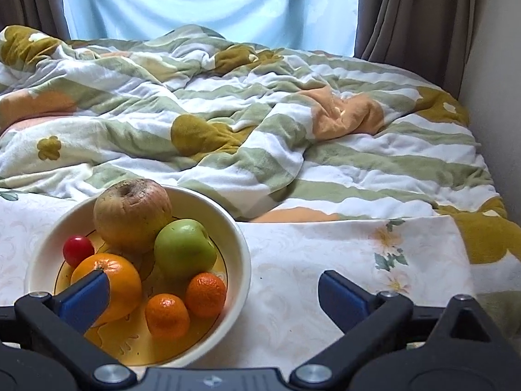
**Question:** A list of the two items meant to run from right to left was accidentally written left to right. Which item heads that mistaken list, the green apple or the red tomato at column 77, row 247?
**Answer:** the red tomato

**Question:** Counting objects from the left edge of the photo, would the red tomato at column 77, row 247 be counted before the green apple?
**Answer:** yes

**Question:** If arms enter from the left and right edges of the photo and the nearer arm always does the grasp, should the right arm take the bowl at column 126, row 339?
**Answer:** no

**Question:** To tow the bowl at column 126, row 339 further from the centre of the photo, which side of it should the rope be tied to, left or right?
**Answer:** left

